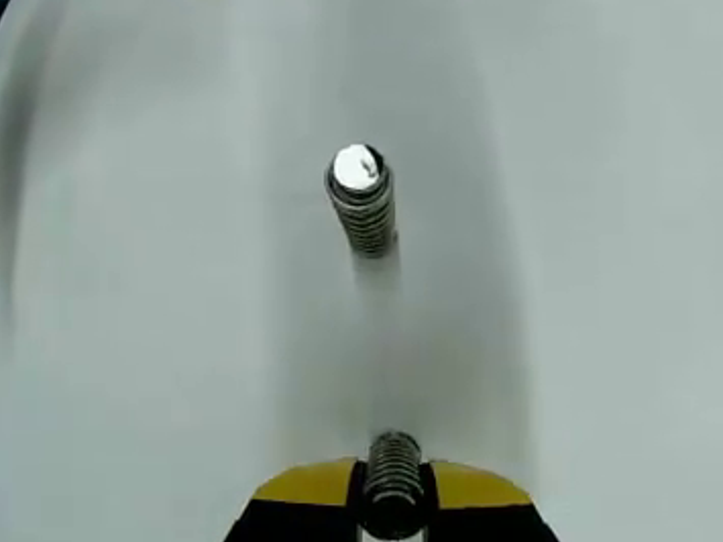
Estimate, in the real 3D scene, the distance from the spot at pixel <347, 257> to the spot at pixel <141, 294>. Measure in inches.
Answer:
3.2 in
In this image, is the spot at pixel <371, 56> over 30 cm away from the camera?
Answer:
no
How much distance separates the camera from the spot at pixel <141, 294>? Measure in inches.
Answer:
5.9 in
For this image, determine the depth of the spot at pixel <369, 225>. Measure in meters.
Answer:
0.109 m
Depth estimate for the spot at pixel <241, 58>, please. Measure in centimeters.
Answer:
16.6 cm
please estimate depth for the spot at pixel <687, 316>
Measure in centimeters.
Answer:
13.3 cm
